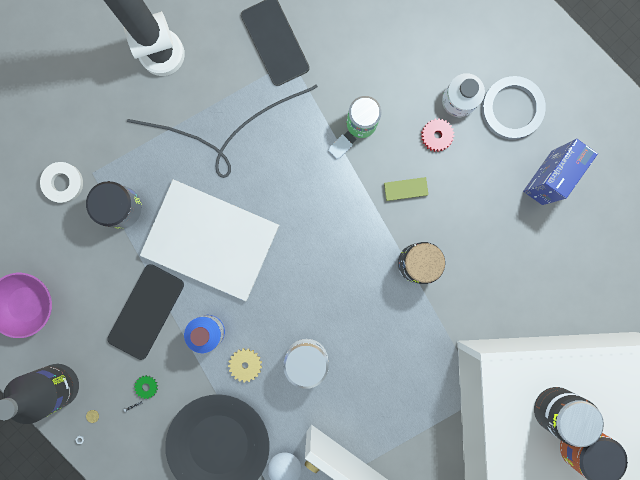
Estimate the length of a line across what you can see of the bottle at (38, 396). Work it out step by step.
Real size ≈ 7.1 cm
Opposite edges: (29, 373), (46, 416)
Apparent size = √((46 - 29)² + (416 - 373)²) = 46 px
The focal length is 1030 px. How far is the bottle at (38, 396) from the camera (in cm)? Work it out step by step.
Depth = focal length · real size / apparent size = 1030 · 7.1 / 46 = 159.0 cm
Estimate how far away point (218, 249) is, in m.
1.77
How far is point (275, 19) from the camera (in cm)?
179.1
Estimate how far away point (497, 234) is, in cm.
179.1
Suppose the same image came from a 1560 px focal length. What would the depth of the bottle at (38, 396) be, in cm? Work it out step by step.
Depth = focal length · real size / apparent size = 1560 · 7.1 / 46 = 240.8 cm
